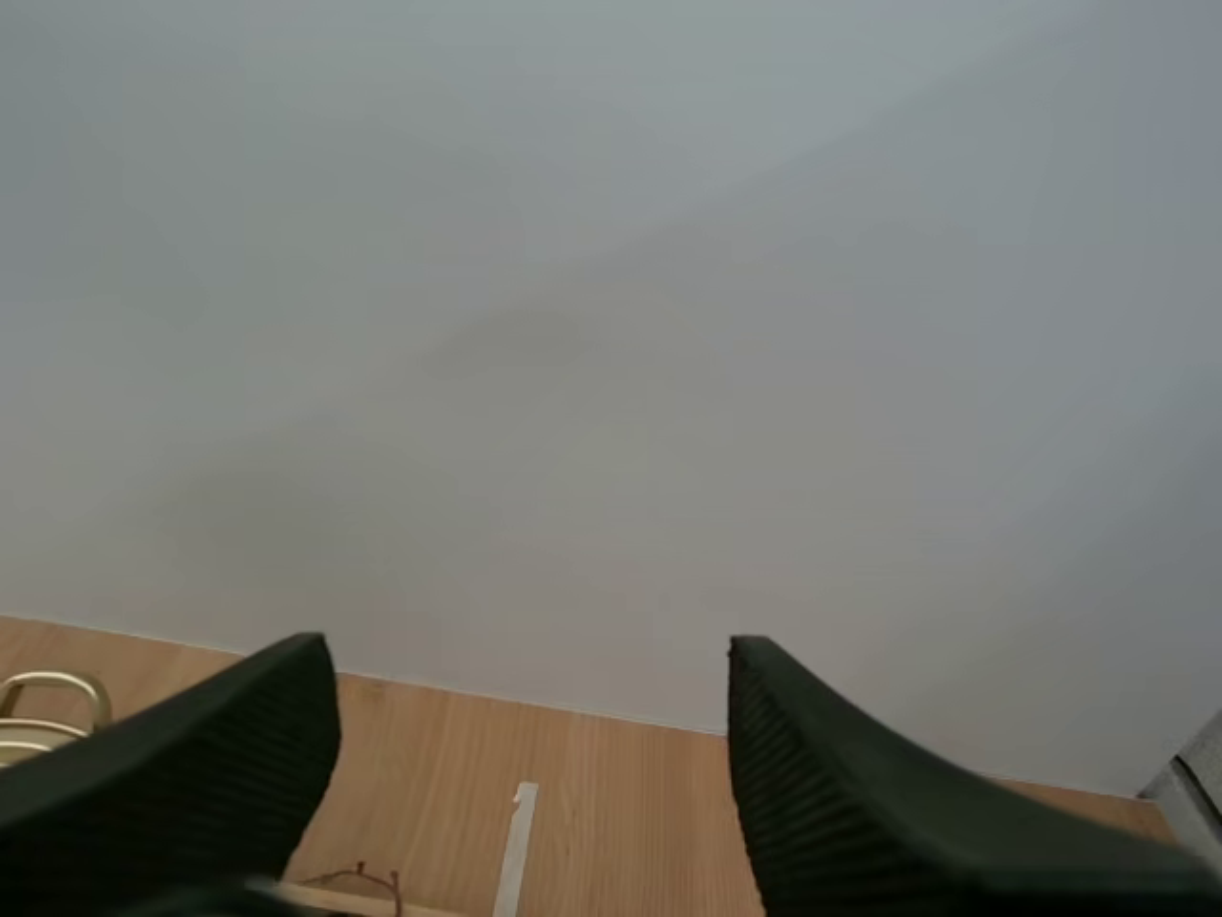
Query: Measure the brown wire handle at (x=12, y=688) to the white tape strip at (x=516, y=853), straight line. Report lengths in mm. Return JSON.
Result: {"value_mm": 273}
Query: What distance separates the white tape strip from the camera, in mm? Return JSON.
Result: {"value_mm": 421}
